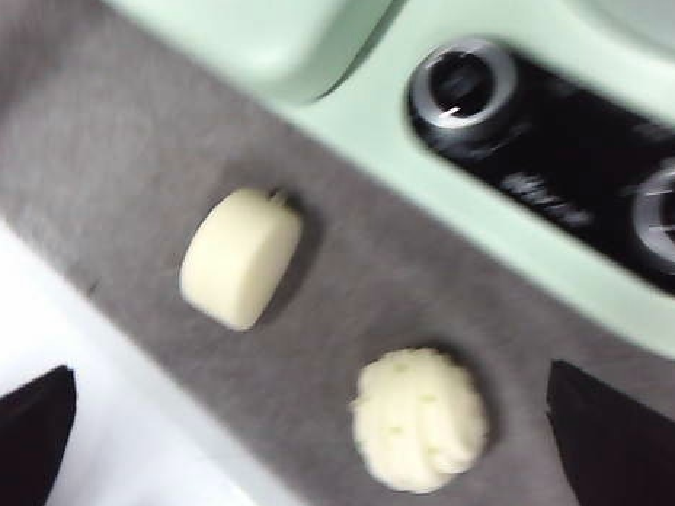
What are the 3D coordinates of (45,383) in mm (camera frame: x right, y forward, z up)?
(-50, 111, -22)

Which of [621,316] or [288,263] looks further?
[288,263]

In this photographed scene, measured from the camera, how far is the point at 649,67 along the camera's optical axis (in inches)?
9.03

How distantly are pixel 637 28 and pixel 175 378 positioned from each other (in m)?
0.26

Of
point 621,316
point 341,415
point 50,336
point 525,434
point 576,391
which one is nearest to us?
point 576,391

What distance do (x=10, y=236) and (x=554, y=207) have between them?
306 millimetres

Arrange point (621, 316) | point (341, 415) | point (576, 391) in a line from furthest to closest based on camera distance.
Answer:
1. point (341, 415)
2. point (621, 316)
3. point (576, 391)

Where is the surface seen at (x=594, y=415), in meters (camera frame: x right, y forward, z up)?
(0.040, 0.106, -0.025)

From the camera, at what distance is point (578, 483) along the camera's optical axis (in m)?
0.11

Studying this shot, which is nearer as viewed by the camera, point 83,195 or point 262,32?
point 262,32

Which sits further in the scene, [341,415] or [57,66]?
[57,66]

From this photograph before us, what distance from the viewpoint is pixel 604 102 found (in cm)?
23.0

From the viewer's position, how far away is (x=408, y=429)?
0.871 ft

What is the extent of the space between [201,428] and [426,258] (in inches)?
5.45

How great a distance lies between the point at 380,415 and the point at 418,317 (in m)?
0.05

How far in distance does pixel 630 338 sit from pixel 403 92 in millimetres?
120

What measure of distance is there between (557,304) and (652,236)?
0.259ft

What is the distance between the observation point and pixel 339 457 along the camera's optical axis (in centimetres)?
30.1

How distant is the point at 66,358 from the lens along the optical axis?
1.164 ft

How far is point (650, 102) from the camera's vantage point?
22.8 centimetres

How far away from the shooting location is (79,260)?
361 mm

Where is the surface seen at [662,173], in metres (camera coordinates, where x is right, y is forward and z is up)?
(0.100, 0.207, 0.025)

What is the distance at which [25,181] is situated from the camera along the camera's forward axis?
38.1 centimetres
